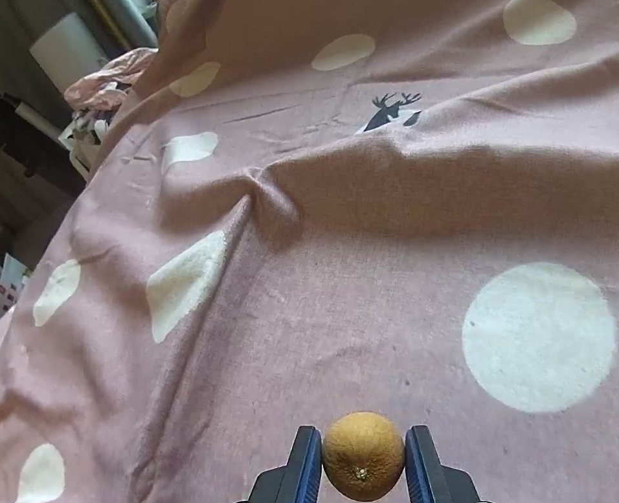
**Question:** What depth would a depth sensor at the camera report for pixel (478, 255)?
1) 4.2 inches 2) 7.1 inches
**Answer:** 2

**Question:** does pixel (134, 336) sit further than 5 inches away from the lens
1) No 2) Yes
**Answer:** 2

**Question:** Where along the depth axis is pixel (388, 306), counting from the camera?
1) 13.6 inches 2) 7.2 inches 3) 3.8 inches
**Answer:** 2

